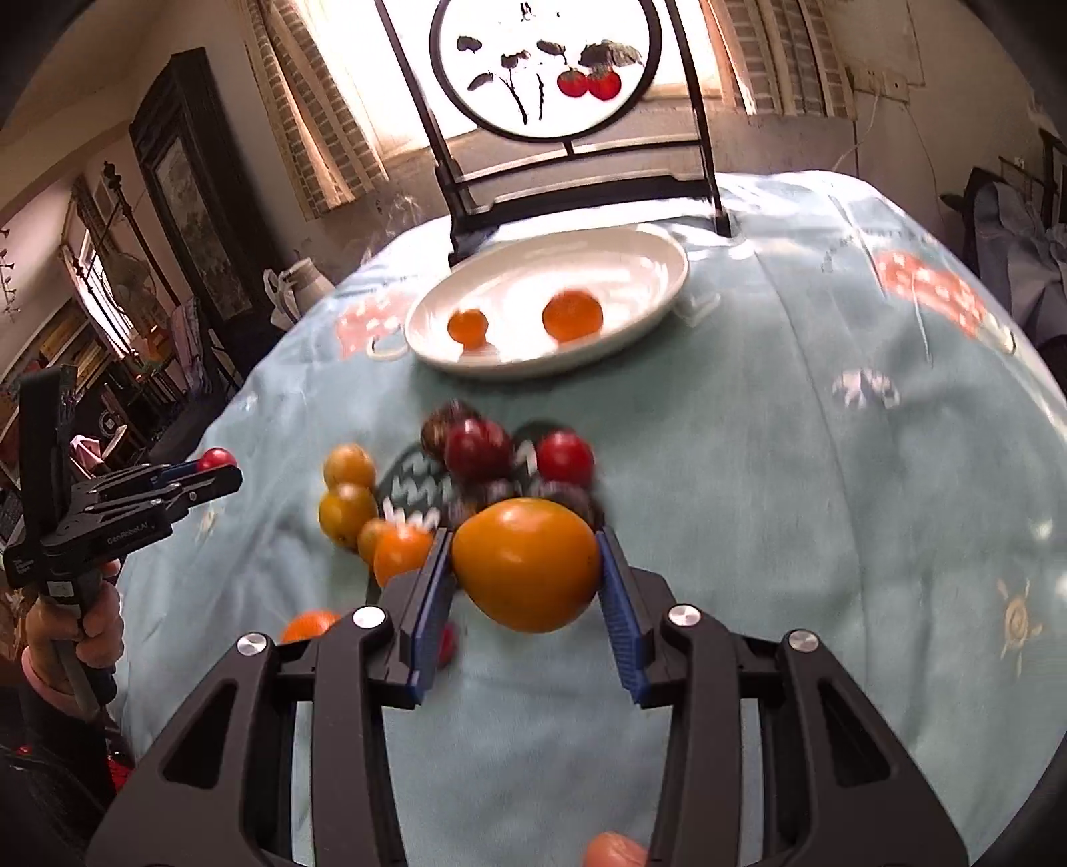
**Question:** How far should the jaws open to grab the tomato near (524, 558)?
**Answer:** 0.037 meters

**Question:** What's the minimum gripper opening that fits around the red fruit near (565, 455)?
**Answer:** 0.032 meters

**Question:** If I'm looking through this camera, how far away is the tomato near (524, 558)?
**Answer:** 0.098 meters

